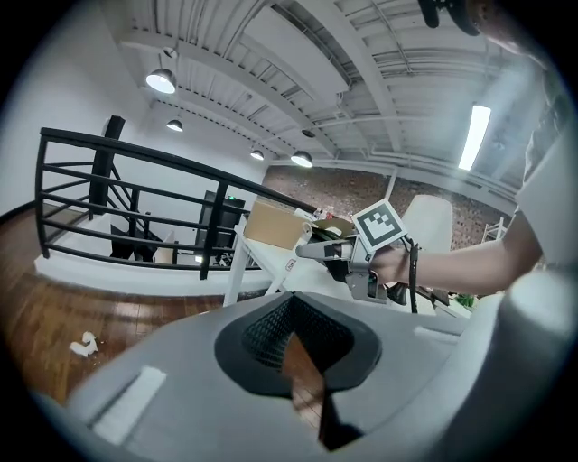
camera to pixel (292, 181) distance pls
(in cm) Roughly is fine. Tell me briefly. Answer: Along the camera's viewing axis, pixel (292, 181) is 502 cm out.
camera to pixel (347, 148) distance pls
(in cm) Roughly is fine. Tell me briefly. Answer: Along the camera's viewing axis, pixel (347, 148) is 337 cm out.
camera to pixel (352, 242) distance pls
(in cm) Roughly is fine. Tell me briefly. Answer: Along the camera's viewing axis, pixel (352, 242) is 22 cm out.
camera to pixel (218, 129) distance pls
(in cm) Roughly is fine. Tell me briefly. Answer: Along the camera's viewing axis, pixel (218, 129) is 437 cm out.
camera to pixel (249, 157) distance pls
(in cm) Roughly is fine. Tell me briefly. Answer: Along the camera's viewing axis, pixel (249, 157) is 561 cm out.
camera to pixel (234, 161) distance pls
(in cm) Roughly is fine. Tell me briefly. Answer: Along the camera's viewing axis, pixel (234, 161) is 525 cm out.
